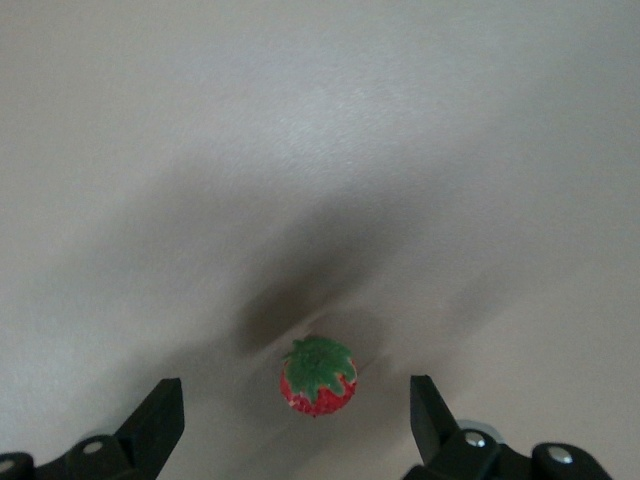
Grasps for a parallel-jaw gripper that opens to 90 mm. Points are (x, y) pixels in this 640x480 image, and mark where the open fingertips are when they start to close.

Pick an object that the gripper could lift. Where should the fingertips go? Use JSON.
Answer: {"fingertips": [[316, 420], [320, 324]]}

